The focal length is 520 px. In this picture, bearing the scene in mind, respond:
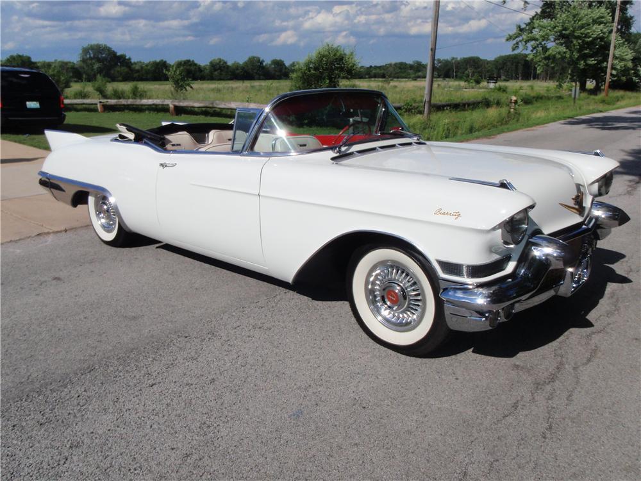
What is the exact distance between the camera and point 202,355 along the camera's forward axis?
3.21 meters

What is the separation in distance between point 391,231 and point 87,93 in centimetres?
2510

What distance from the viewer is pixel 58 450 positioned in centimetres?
240

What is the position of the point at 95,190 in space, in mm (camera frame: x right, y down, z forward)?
(-2099, -470, 4887)

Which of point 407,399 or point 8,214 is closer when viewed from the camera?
point 407,399

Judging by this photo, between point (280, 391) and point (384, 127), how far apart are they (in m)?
2.45

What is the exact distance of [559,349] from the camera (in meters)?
3.20

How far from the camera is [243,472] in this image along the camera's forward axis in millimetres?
2242

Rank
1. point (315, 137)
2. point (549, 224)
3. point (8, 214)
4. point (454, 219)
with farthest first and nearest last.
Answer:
point (8, 214)
point (315, 137)
point (549, 224)
point (454, 219)

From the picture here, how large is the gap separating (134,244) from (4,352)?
211 centimetres

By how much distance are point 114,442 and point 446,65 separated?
1233 inches

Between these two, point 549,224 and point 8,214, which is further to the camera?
point 8,214

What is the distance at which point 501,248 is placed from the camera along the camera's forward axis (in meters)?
2.72

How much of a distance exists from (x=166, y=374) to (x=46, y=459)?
0.78 meters

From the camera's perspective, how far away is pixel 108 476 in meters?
2.23

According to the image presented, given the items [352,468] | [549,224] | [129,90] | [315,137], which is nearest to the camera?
[352,468]

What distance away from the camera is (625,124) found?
60.2ft

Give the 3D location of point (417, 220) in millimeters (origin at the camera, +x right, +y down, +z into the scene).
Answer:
(525, -109, 2830)

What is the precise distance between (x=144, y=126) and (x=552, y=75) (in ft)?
165

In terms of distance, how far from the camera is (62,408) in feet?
8.92

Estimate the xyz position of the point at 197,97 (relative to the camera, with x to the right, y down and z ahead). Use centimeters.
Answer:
(-551, -643, 2347)

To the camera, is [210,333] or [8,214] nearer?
[210,333]

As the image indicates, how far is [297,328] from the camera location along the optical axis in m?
3.53
